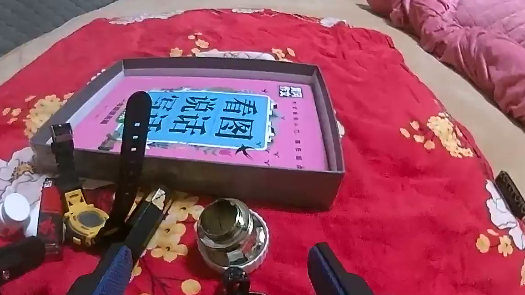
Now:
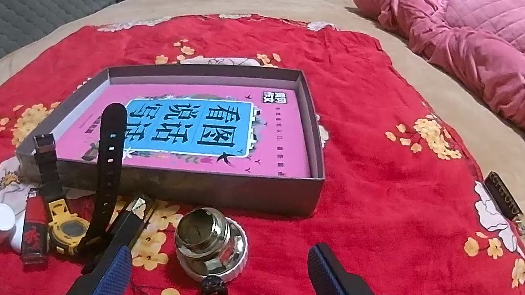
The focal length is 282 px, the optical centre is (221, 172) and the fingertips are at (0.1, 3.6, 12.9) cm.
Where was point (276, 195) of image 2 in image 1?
[295, 188]
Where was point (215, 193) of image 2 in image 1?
[234, 185]
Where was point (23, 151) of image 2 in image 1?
[38, 141]
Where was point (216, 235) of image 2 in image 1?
[239, 226]
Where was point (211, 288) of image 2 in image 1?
[234, 279]
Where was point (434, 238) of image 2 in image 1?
[447, 234]
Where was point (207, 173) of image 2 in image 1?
[226, 165]
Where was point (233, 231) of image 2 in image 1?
[255, 222]
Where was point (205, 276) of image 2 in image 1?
[227, 267]
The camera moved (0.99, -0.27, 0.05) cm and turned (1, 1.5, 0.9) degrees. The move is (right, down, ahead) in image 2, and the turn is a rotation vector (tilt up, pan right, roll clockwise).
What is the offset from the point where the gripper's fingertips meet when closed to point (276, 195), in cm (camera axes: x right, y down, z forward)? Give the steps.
Match in image 1: (295, 188)
Lens distortion: too large to triangulate
Estimated depth ≈ 21.3 cm
Right of the camera = (x - centre x) * depth / focal length = (276 - 221) * 21.3 / 282 = 4.2 cm
Down from the camera = (y - centre y) * depth / focal length = (195 - 172) * 21.3 / 282 = 1.7 cm
Offset = (right, down, depth) - fingertips = (4.2, 1.7, 21.3) - (0.1, 3.6, 12.9) = (4.1, -1.9, 8.4) cm
Would the fingertips close on that exact spot? no
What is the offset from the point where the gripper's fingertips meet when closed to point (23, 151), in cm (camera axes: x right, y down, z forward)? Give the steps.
Match in image 1: (38, 141)
Lens distortion: too large to triangulate
Estimated depth ≈ 25.1 cm
Right of the camera ≈ -21.7 cm
Down from the camera ≈ -2.3 cm
Offset = (right, down, depth) - fingertips = (-21.7, -2.3, 25.1) - (0.1, 3.6, 12.9) = (-21.8, -5.9, 12.2) cm
Would the fingertips close on that exact spot? no
